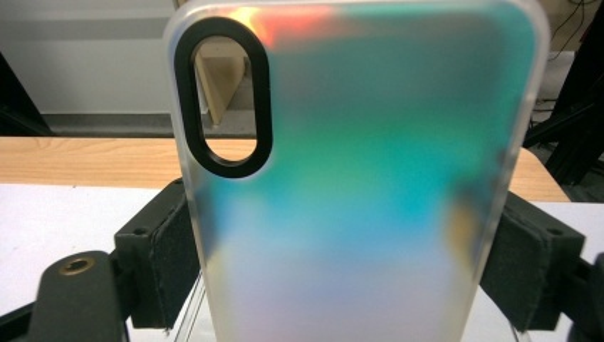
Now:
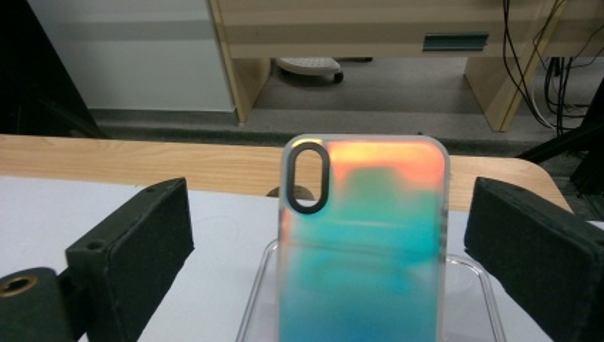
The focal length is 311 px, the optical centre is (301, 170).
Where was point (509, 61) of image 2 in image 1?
hidden
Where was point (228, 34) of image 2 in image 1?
hidden
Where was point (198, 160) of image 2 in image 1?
[154, 156]
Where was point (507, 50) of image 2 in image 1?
hidden
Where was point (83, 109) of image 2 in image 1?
[40, 113]
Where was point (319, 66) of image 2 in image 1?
hidden
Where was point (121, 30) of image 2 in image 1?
[81, 29]
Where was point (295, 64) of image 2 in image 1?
hidden
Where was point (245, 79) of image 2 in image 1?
[218, 79]
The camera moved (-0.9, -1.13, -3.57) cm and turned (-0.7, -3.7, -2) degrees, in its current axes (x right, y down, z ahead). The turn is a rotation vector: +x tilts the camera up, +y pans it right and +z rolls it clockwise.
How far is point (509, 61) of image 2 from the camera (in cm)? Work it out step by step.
Same point in image 1: hidden, so can't triangulate
Estimated depth ≈ 112.3 cm
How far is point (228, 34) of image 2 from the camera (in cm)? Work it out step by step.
Same point in image 1: hidden, so can't triangulate
Estimated depth ≈ 126.3 cm
